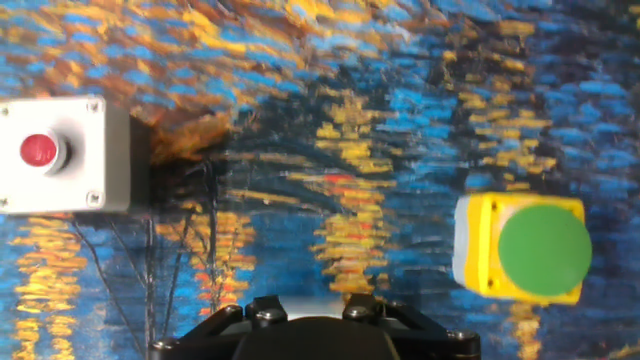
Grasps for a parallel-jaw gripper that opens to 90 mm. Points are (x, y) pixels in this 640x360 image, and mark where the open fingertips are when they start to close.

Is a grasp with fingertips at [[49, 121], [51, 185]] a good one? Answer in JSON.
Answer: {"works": true}

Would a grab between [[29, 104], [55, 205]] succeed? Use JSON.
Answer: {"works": true}

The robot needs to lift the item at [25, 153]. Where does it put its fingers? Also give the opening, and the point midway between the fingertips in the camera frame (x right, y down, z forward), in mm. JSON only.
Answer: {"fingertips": [[39, 190], [56, 115]], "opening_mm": 50, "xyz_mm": [-179, -15, 295]}

